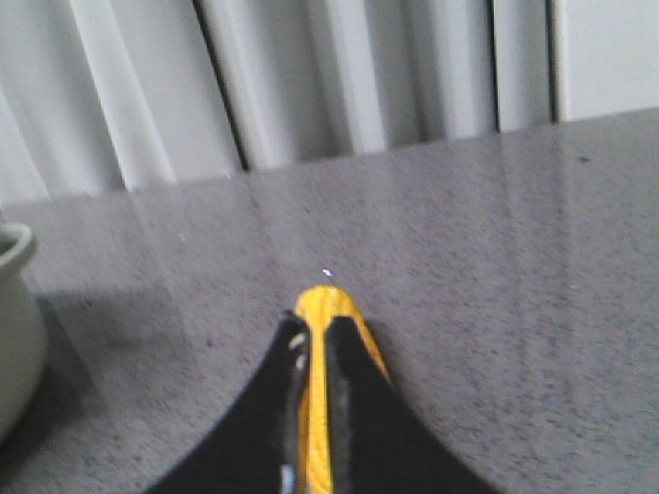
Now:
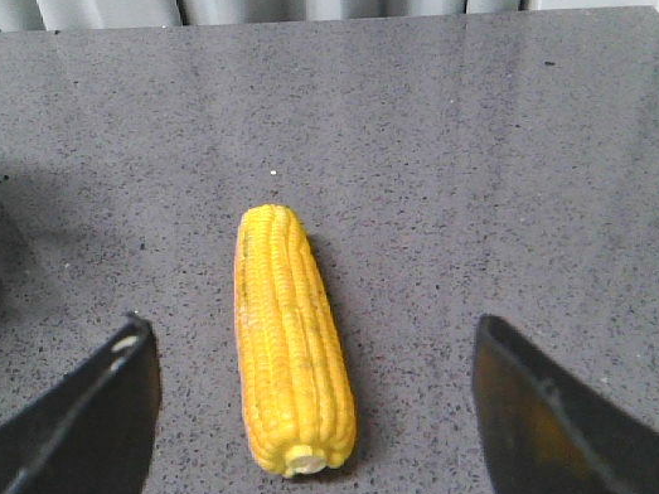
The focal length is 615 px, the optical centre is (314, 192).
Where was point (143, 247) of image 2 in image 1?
[209, 344]
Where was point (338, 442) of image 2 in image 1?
hidden
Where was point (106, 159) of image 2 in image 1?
[177, 278]
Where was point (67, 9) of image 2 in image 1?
[145, 172]
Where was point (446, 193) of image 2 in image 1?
[496, 272]
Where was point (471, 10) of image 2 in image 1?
[504, 127]
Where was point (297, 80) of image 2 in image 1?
[347, 198]
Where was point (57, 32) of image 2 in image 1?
[137, 192]
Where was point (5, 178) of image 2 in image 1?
[88, 303]
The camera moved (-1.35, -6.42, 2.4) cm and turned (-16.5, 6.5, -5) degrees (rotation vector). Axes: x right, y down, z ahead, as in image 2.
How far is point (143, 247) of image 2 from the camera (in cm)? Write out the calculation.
In image 1: (209, 344)
Lens distortion: small
Corrected for the turn = (209, 344) rotated by (16.5, -6.5, 5) degrees = (134, 153)
Parallax in y = 153 - 247 = -94 px
Pixels from centre = 153 - 192 = -39 px
Depth = (focal length · move down - pixels from centre · move ahead) / parallax = (615 · (-6.42) - (-39) · 2.4) / (-94) = (-3948.3 - (-93.6)) / (-94) = -3854.7 / (-94) = 41.0 cm
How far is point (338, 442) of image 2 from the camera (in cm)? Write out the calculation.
In image 1: hidden, so can't triangulate
Depth ≈ 26.5 cm
